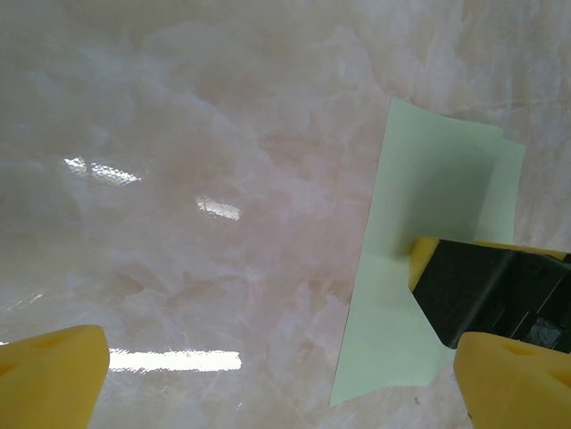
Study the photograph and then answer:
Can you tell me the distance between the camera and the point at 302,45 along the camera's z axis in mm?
154

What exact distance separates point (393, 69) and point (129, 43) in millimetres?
134

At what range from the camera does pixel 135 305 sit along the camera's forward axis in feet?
0.453

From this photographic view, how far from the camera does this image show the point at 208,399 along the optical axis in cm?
16.8

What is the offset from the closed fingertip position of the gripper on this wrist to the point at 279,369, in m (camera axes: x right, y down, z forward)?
(-0.001, 0.048, 0.096)

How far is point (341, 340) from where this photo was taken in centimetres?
21.4

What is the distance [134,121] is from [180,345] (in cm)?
9.5

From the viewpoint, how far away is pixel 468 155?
0.249 m

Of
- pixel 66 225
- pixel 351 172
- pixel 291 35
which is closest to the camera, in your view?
pixel 66 225

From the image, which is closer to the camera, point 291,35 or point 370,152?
point 291,35

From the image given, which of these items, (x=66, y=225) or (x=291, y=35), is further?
(x=291, y=35)

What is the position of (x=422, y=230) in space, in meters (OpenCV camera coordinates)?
(0.096, 0.008, 0.236)

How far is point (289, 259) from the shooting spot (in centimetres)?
17.7

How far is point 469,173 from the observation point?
0.255m

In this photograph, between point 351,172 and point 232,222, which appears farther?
point 351,172

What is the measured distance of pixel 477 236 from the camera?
0.282 metres

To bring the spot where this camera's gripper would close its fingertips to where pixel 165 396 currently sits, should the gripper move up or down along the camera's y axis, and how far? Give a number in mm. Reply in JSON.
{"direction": "down", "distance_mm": 45}

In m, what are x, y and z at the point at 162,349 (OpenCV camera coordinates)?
(-0.050, 0.056, 0.149)

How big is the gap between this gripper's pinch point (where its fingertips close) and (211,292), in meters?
0.070

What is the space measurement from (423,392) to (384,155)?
206 millimetres

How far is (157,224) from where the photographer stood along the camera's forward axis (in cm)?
13.6

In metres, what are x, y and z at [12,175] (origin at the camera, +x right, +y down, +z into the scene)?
(-0.083, -0.013, 0.108)

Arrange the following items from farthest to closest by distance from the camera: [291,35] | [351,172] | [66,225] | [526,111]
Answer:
[526,111] > [351,172] > [291,35] > [66,225]

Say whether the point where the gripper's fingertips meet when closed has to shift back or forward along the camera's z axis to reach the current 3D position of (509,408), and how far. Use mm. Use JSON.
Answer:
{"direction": "back", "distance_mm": 21}

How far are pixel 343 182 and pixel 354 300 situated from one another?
75 millimetres

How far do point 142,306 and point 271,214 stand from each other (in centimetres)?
6.8
